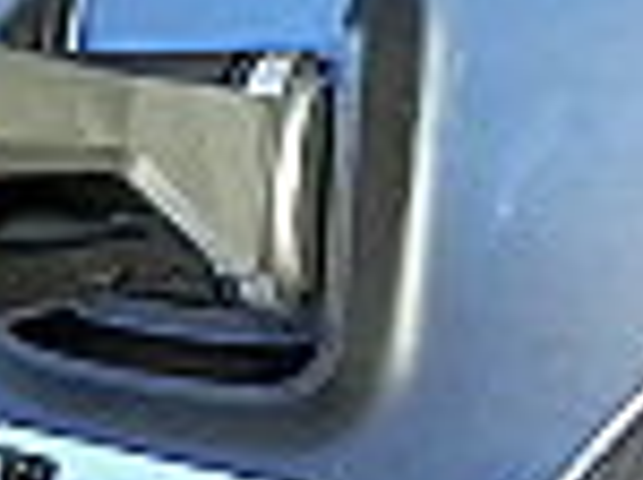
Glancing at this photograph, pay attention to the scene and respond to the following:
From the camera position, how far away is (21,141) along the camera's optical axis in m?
0.181

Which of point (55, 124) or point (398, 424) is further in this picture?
point (398, 424)

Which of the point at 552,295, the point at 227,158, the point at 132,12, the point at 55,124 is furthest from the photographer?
the point at 132,12

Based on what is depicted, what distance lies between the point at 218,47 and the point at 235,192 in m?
0.169

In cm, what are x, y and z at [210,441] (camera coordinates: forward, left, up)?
(40.1, 6.0, -10.9)

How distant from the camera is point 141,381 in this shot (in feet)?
1.288

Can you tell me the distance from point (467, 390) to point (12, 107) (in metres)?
0.268

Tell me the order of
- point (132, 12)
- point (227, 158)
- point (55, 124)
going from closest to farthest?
1. point (55, 124)
2. point (227, 158)
3. point (132, 12)

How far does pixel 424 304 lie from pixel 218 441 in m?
0.130

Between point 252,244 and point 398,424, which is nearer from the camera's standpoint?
point 252,244

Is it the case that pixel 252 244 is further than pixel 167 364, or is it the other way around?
pixel 167 364

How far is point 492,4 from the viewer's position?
379 mm

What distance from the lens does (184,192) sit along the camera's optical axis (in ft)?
0.860

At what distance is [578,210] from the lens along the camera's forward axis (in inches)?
14.54

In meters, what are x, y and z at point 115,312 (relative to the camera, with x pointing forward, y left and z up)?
(0.455, 0.128, -0.046)

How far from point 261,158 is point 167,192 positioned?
2.38 inches

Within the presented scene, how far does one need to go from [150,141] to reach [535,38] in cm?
21.0

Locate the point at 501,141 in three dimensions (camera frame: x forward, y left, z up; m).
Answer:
(0.376, -0.081, 0.046)

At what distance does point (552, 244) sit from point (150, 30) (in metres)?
0.252

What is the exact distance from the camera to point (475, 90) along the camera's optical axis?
379 mm

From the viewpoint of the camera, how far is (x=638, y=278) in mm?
363

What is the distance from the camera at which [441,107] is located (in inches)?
15.03

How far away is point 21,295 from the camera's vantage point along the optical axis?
0.200 meters
